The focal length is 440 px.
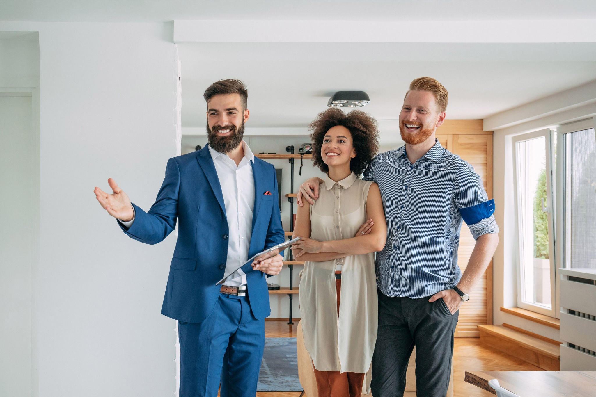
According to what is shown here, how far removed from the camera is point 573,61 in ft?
11.6

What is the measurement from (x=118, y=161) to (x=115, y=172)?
0.24 ft

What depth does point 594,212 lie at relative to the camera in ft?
15.0

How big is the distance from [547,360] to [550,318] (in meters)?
0.67

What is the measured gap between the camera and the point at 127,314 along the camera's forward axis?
2879 millimetres

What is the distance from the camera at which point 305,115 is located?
5.88 metres

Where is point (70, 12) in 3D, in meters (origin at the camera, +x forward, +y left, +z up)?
(2.79, 1.43, 1.17)

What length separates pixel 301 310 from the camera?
192cm

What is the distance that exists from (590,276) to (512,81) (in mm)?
1864

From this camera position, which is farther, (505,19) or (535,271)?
(535,271)

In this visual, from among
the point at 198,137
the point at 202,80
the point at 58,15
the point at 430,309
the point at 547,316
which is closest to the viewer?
the point at 430,309

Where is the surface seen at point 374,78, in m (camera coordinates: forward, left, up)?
(4.10, -0.71, 1.11)

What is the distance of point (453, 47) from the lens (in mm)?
3078

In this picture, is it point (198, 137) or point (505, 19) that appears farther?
point (198, 137)

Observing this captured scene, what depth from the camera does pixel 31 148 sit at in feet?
10.7

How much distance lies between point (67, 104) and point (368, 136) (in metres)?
2.03

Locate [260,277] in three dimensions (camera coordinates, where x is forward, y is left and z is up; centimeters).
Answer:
(181, 15, -32)

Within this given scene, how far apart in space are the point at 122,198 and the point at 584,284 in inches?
151

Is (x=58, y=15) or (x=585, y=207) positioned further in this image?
(x=585, y=207)

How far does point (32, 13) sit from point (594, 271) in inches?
186

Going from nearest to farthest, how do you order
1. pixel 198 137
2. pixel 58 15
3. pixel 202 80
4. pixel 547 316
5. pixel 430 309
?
pixel 430 309 < pixel 58 15 < pixel 202 80 < pixel 547 316 < pixel 198 137

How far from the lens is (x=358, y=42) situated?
2980mm

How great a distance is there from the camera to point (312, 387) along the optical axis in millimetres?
2543
